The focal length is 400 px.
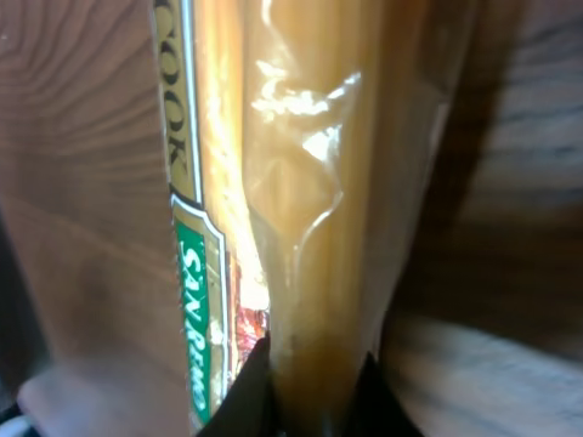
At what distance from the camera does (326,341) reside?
6.7 centimetres

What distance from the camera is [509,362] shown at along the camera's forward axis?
9.0 centimetres

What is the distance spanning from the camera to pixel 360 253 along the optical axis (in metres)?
0.064

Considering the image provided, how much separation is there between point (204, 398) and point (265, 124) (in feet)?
0.294

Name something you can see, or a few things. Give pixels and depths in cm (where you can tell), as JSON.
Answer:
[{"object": "gold strip", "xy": [171, 146]}, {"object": "green label", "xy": [196, 316], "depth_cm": 10.5}, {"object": "pasta packet", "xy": [298, 182], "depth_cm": 6.1}]

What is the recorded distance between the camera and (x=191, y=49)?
78 millimetres

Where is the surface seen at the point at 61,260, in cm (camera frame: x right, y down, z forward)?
(-15.9, 2.9, 28.3)

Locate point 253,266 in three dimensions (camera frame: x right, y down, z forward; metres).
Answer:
(-0.008, 0.011, 0.088)

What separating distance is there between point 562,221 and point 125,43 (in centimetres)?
15.5

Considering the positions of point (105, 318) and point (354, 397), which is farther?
point (105, 318)

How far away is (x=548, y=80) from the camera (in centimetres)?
6.9

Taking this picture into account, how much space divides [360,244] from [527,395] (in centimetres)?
6.5

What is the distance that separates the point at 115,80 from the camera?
0.540ft

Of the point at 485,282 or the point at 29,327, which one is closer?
the point at 485,282

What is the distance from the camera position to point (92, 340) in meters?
0.296

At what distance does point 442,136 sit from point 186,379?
185 millimetres

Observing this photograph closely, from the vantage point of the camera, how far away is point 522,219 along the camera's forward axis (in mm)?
79

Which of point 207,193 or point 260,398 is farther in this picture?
point 207,193
